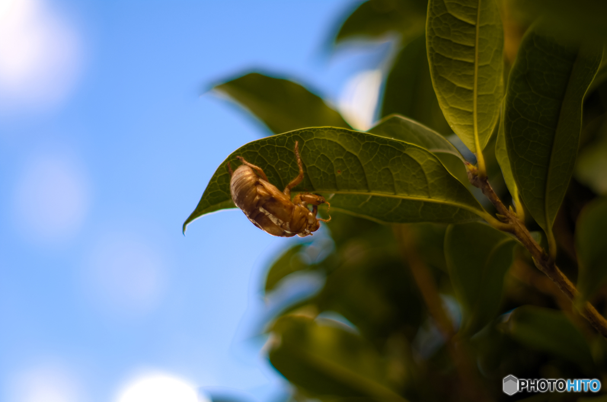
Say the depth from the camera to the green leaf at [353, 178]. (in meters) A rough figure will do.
Approximately 0.15 meters.
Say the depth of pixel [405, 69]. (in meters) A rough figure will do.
Approximately 0.20 meters.
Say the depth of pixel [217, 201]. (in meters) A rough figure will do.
Approximately 0.15 meters.
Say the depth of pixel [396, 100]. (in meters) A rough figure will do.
Approximately 0.21 meters.
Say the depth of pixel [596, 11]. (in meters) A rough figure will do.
Approximately 0.10 meters.
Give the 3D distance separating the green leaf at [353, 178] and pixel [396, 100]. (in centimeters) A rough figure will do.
Approximately 8 centimeters.
